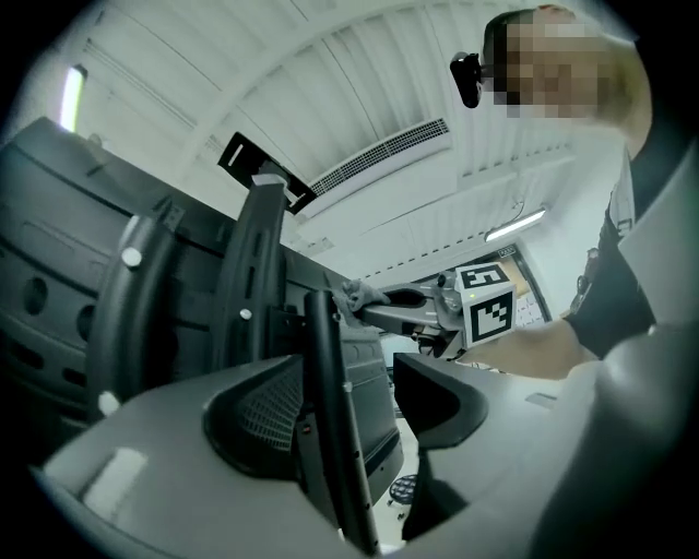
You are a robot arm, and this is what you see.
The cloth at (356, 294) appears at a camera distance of 20.1cm.
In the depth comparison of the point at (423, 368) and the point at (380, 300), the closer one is the point at (423, 368).
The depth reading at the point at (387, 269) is 344.4cm.
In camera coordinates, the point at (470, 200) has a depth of 190.2cm.
